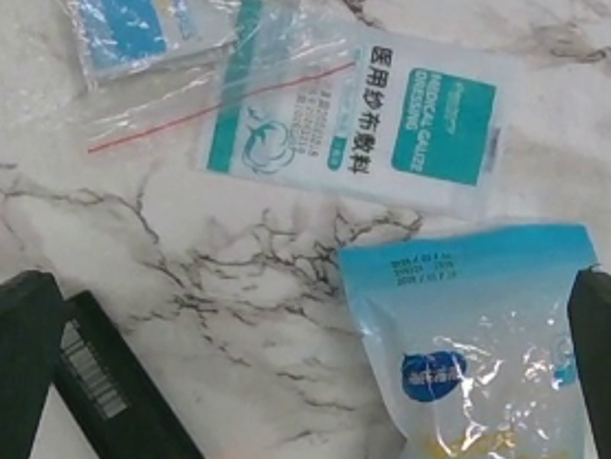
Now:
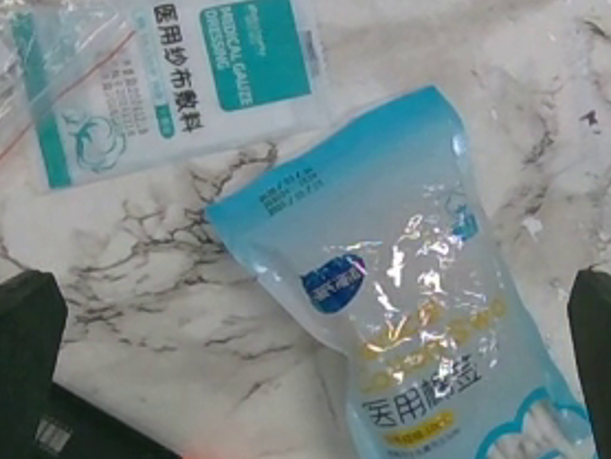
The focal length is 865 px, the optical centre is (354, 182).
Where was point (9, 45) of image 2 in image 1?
[234, 23]
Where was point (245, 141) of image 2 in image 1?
[397, 203]
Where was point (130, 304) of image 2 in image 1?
[228, 306]
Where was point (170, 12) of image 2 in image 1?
[386, 56]
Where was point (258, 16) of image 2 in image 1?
[461, 95]
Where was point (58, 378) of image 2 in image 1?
[133, 347]
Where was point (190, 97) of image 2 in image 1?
[368, 141]
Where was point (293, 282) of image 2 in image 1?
[394, 355]
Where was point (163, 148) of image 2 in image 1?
[323, 176]
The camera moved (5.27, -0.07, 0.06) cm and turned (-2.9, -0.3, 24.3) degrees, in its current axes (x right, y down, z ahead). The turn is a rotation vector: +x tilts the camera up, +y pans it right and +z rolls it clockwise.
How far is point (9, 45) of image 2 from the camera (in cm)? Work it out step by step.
In image 1: (234, 23)
Lens distortion: small
Corrected for the turn = (234, 23) rotated by (2.9, 0.3, -24.3) degrees = (173, 42)
Disparity in x = 173 − 9 = 164 px
Pixels from centre = 173 − 354 = -181 px
Depth = (focal length × move right − pixels from centre × move ahead) ÷ disparity = (865 × 5.27 − (-181) × 0.06) ÷ 164 = (4558.55 − (-10.86)) ÷ 164 = 4569.41 ÷ 164 = 27.9 cm
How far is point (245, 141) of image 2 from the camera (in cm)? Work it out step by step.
In image 1: (397, 203)
Lens distortion: small
Corrected for the turn = (397, 203) rotated by (2.9, 0.3, -24.3) degrees = (397, 140)
Disparity in x = 397 − 245 = 152 px
Pixels from centre = 397 − 354 = 43 px
Depth = (focal length × move right − pixels from centre × move ahead) ÷ disparity = (865 × 5.27 − 43 × 0.06) ÷ 152 = (4558.55 − 2.58) ÷ 152 = 4555.97 ÷ 152 = 30.0 cm
